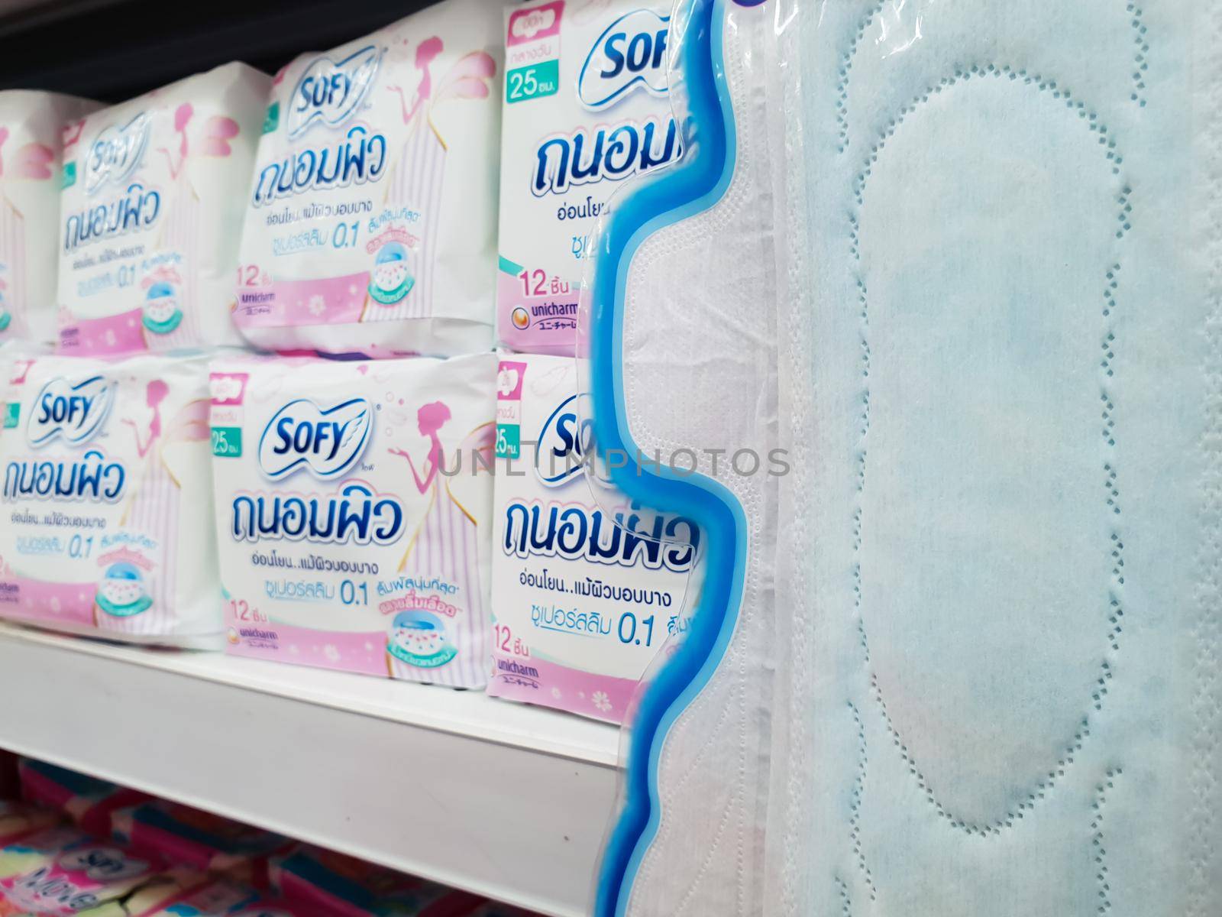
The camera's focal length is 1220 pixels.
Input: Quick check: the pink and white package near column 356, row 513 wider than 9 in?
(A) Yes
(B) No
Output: B
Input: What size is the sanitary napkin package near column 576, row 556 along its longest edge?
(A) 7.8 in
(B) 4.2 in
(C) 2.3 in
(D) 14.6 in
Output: B
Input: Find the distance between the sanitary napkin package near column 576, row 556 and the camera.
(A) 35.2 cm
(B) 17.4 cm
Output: A
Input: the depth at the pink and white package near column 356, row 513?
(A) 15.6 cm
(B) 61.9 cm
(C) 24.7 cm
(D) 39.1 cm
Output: D
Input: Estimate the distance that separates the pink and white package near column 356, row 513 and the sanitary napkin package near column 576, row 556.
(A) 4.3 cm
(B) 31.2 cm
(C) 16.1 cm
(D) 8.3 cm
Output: D
